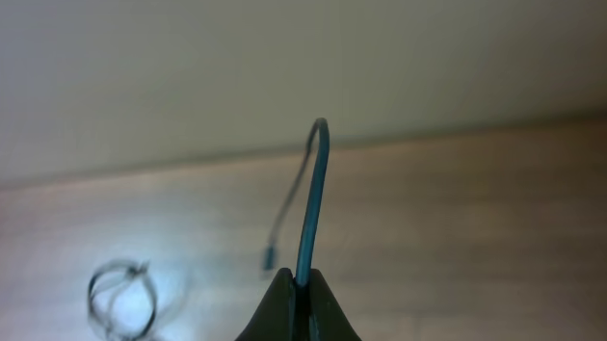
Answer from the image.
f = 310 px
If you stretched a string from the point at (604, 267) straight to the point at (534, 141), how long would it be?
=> roughly 8.2 in
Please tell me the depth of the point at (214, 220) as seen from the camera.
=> roughly 21.5 in
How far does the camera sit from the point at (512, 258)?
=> roughly 17.4 in
